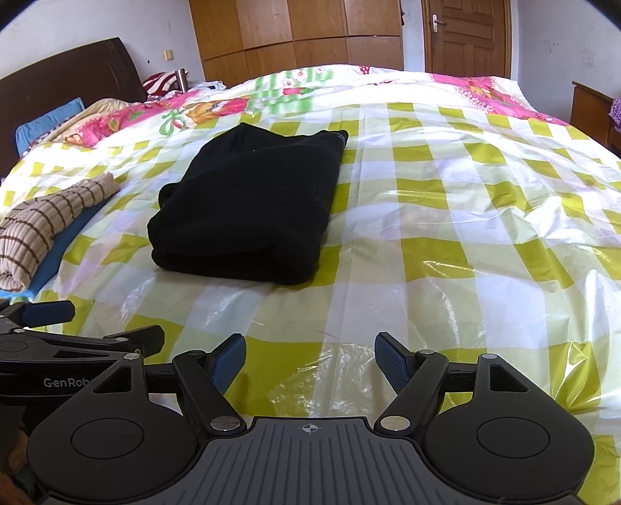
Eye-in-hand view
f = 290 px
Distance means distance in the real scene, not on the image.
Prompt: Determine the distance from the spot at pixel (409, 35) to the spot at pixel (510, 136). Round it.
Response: 240 cm

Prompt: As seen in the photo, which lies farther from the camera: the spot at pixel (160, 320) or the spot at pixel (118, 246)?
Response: The spot at pixel (118, 246)

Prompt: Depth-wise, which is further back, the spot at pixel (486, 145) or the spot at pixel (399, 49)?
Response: The spot at pixel (399, 49)

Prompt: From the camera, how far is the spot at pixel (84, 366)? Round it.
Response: 9 cm

